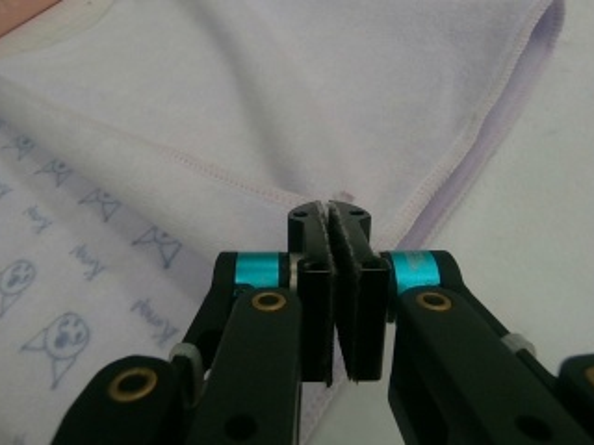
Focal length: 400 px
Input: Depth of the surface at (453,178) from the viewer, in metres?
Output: The range from the camera to the surface at (453,178) is 0.176 metres.
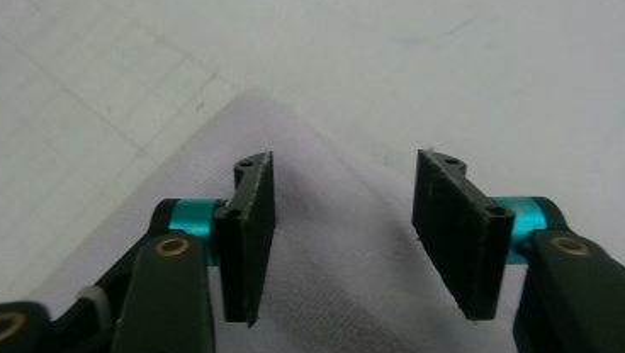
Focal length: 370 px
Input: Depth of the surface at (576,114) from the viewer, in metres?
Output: The range from the camera to the surface at (576,114) is 0.147 metres.
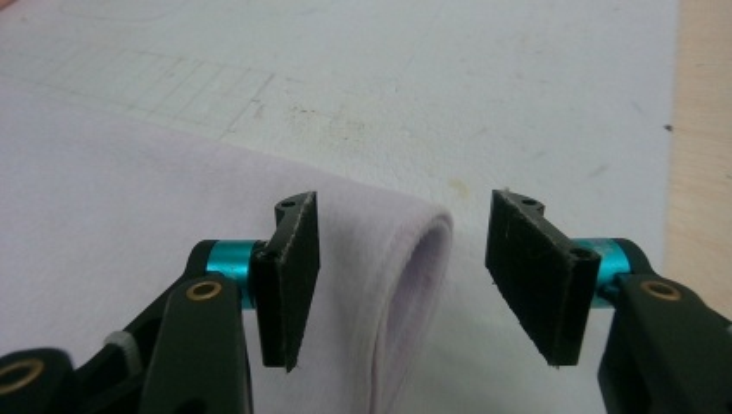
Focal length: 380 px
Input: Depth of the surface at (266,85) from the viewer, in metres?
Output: The range from the camera to the surface at (266,85) is 0.215 metres.
